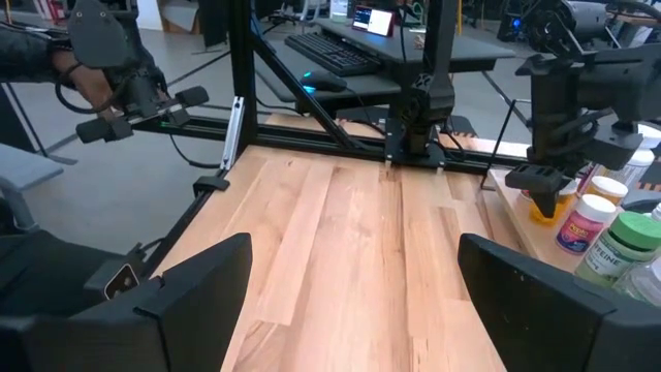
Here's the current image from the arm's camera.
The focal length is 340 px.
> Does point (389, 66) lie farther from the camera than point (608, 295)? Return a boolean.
true
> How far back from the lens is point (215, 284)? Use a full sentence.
The z-distance from the camera to point (215, 284) is 0.079 metres.
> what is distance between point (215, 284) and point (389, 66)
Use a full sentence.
The vector from point (215, 284) to point (389, 66) has a length of 0.987 metres.
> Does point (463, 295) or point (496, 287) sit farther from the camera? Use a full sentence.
Between point (496, 287) and point (463, 295), the one that lies farther from the camera is point (463, 295).
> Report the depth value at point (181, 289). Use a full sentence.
The distance between the lens and point (181, 289) is 0.067 metres.
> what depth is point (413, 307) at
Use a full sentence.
Point (413, 307) lies at roughly 0.426 metres from the camera.
